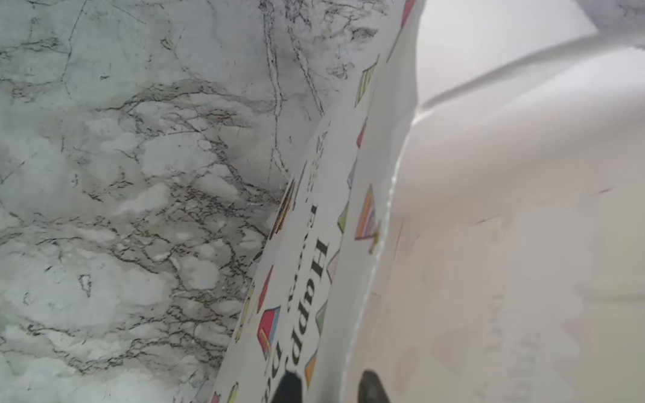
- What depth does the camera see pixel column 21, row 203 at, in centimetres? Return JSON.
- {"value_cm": 30.7}
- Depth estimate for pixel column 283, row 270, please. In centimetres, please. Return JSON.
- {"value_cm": 17.4}
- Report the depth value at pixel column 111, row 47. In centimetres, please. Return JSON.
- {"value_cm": 34.0}
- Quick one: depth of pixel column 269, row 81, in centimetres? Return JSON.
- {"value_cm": 36.7}
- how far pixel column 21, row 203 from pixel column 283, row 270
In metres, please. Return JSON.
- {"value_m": 0.250}
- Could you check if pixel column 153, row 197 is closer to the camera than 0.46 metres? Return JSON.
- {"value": true}
